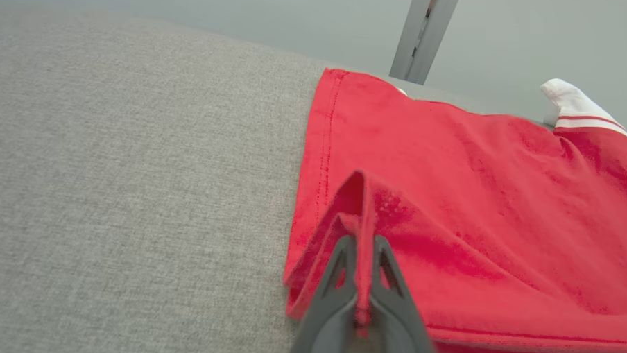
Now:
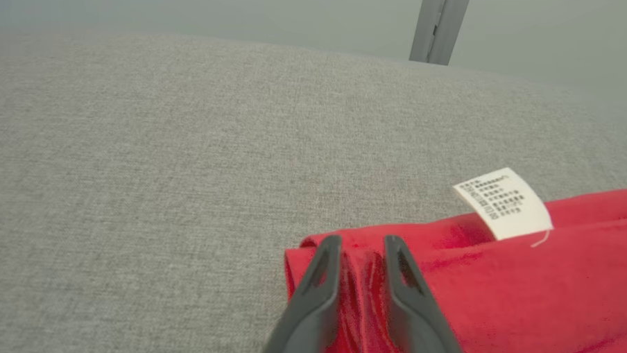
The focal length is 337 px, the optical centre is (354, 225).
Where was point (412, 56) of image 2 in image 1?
[391, 73]
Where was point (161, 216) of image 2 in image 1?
[163, 163]
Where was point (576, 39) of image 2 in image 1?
[537, 74]
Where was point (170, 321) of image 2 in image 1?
[166, 235]
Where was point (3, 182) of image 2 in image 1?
[29, 123]
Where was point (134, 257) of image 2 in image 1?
[139, 189]
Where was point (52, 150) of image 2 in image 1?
[71, 104]
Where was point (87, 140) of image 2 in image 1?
[102, 100]
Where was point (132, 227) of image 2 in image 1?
[138, 168]
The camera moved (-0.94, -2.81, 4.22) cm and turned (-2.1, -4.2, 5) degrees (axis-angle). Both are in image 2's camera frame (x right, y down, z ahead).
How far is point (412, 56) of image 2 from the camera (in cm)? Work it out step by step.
In image 1: (391, 73)
Lens distortion: small
With the camera's turn undone = (391, 73) rotated by (2.1, 4.2, -5) degrees = (403, 53)
Parallax in x = 403 - 412 = -9 px, too small to triangulate
Depth by eye ≈ 59.5 cm
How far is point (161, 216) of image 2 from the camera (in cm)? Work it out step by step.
In image 1: (163, 163)
Lens distortion: small
With the camera's turn undone = (163, 163) rotated by (2.1, 4.2, -5) degrees = (188, 168)
Parallax in y = 168 - 216 = -48 px
Pixels from centre = 168 - 225 = -57 px
Depth = (focal length · move down - pixels from centre · move ahead) / parallax = (337 · (-2.81) - (-57) · 4.22) / (-48) = (-946.97 - (-240.54)) / (-48) = -706.43 / (-48) = 14.7 cm
